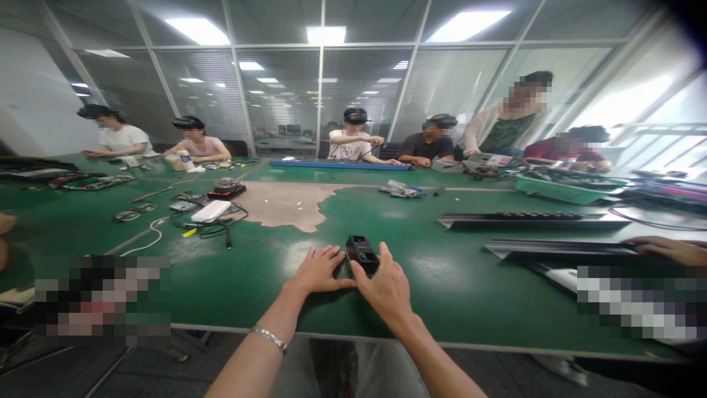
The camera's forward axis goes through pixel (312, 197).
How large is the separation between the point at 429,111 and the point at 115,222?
30.571 ft

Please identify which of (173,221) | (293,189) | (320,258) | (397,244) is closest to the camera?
(320,258)

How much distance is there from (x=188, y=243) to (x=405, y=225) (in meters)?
0.715

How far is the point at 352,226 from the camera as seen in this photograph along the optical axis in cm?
60.7

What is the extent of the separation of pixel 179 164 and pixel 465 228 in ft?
5.928

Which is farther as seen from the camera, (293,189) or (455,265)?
(293,189)

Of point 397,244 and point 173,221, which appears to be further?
point 173,221

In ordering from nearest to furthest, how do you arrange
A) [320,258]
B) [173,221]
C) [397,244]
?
[320,258] < [397,244] < [173,221]

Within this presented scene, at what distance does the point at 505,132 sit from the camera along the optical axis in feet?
5.359

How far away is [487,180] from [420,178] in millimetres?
421

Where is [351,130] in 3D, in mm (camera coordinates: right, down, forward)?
(366, -837, 1599)

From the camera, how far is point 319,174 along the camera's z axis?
299.6cm

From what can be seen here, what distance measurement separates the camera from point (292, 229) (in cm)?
57.8

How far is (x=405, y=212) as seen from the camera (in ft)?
2.357

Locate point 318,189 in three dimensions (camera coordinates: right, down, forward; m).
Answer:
(0.036, -0.063, 0.947)

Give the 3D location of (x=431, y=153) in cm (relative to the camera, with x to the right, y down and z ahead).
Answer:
(138.8, -68.5, 198.5)

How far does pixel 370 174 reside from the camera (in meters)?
1.477

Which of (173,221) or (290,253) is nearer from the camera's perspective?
(290,253)

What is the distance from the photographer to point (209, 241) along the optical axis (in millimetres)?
515

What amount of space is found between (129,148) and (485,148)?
420.9cm

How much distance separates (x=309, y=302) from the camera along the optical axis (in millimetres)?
352

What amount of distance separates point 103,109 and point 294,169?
244.2 cm

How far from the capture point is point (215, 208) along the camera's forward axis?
64.1 centimetres
